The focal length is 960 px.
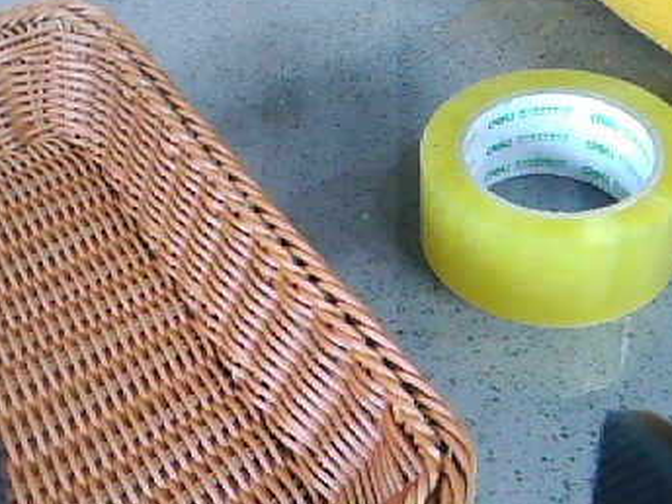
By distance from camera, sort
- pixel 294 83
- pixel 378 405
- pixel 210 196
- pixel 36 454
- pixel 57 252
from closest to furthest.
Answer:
pixel 378 405 < pixel 36 454 < pixel 210 196 < pixel 57 252 < pixel 294 83

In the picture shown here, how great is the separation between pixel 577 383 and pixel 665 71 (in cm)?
20.4

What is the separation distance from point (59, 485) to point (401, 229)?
0.597ft

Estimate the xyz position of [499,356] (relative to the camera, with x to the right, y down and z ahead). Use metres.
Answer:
(0.064, 0.041, 0.379)

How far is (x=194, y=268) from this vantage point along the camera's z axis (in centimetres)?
38.4

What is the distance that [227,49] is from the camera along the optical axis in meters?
0.537

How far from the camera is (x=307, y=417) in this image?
1.084 feet

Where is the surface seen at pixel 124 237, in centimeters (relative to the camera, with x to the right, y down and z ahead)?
(-9.3, -0.6, 42.0)

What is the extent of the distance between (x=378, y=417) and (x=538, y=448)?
7.8cm

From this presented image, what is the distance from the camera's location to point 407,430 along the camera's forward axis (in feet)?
0.941

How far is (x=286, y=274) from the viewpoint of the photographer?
1.084ft

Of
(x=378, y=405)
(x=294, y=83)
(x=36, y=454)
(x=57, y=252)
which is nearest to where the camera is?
(x=378, y=405)

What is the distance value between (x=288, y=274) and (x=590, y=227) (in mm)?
117

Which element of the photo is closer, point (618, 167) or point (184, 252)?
point (184, 252)

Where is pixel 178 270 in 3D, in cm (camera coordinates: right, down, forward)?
(-6.5, 0.8, 39.5)

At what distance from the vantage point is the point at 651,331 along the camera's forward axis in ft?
1.250

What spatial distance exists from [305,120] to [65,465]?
22.0 cm

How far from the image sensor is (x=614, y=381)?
366 millimetres

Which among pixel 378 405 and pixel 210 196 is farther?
pixel 210 196

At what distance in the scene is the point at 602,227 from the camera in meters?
0.359

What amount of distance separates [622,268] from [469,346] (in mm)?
66

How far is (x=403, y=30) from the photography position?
53.9cm

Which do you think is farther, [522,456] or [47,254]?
[47,254]
